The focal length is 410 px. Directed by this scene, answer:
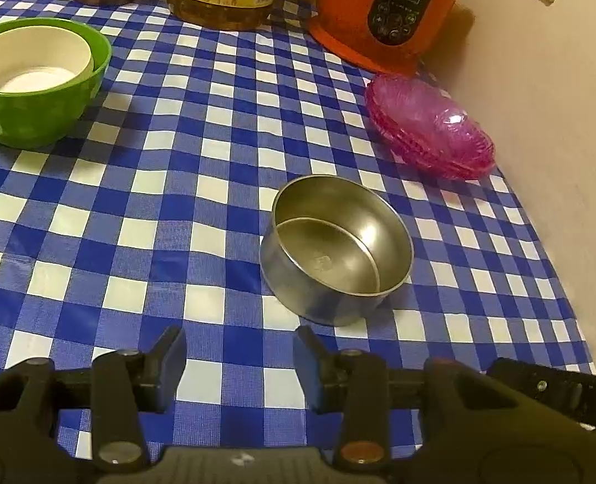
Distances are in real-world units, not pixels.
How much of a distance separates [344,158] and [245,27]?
29.0 centimetres

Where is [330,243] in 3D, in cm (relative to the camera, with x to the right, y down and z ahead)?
(2.7, 0.2, 34.5)

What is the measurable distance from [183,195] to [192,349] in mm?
136

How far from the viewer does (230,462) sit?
0.058 metres

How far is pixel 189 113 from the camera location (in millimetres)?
403

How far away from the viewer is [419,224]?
0.412 metres

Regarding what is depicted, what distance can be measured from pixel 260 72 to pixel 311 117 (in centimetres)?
10.2

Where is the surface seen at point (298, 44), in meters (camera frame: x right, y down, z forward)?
(0.007, -0.309, 0.595)

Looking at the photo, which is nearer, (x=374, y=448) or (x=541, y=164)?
(x=374, y=448)

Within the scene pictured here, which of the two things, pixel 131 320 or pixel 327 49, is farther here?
pixel 327 49

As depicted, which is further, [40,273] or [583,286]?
[583,286]

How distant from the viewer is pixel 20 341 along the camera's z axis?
21.1cm

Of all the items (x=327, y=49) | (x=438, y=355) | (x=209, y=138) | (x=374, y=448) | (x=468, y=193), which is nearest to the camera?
(x=374, y=448)

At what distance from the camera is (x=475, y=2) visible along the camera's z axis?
1.971ft

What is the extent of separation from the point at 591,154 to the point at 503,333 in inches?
10.50

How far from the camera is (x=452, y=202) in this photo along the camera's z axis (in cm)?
45.8

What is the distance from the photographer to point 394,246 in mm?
324

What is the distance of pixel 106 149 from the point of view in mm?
335

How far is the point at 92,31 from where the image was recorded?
31.9 cm

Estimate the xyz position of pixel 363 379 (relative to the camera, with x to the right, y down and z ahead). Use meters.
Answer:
(0.016, 0.032, 0.092)

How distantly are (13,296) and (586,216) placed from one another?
1.937ft

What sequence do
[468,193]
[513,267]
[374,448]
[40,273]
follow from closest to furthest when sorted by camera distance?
1. [374,448]
2. [40,273]
3. [513,267]
4. [468,193]

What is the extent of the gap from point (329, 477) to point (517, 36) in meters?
0.679
